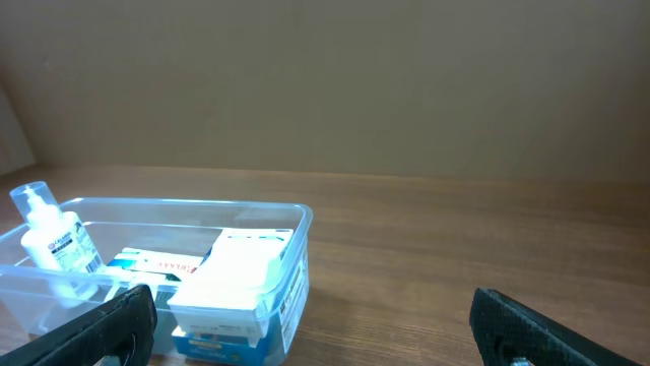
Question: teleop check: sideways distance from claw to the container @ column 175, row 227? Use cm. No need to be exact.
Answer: 18 centimeters left

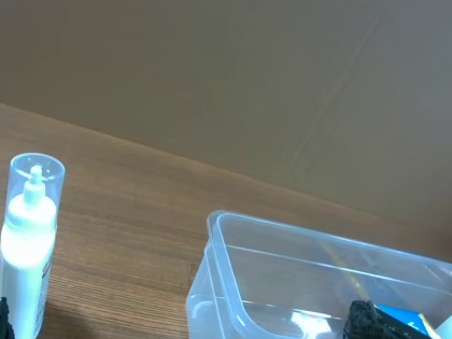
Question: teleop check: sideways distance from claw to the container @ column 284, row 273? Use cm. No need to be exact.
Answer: 10 centimeters right

